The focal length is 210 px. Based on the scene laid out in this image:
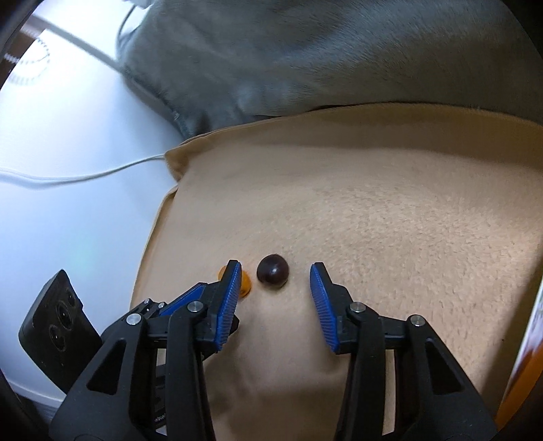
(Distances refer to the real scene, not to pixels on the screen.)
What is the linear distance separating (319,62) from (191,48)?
12.3 centimetres

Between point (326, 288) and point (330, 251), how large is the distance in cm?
4.3

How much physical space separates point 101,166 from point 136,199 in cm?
7.4

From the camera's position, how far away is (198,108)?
23.0 centimetres

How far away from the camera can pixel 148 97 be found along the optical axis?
0.745 ft

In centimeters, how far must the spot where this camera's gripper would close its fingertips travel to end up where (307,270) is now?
2.3

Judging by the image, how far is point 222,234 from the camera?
0.20 m

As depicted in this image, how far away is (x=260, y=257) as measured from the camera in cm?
16.3

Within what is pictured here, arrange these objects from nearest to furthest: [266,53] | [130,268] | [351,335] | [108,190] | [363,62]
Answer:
[351,335]
[363,62]
[266,53]
[108,190]
[130,268]

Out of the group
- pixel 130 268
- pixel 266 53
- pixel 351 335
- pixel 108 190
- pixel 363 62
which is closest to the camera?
pixel 351 335

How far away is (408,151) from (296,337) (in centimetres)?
14.6

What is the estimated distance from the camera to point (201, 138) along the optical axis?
24.0 centimetres

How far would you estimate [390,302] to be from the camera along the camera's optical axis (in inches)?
3.83

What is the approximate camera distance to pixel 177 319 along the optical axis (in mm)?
68

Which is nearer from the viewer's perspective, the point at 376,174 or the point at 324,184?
the point at 376,174

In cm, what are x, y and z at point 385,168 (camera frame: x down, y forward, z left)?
(-3.0, 12.3, -7.5)

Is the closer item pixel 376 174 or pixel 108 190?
pixel 376 174

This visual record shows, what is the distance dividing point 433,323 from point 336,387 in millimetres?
70

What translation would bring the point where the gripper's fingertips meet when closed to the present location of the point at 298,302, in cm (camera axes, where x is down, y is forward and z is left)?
(2.3, 0.3, -1.6)

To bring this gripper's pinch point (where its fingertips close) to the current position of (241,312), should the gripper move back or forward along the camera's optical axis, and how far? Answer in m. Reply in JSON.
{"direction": "forward", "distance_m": 0.026}

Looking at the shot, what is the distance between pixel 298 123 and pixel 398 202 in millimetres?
109

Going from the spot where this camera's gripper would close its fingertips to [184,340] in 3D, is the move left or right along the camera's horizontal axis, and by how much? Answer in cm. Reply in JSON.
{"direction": "left", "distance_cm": 3.1}

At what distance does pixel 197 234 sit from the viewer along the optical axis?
0.737ft

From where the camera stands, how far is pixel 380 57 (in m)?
0.08

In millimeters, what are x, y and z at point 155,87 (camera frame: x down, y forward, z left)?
(-167, 206, 154)

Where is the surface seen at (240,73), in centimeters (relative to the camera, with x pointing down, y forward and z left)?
(-12.1, 14.9, 2.8)

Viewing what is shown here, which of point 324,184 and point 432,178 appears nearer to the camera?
point 432,178
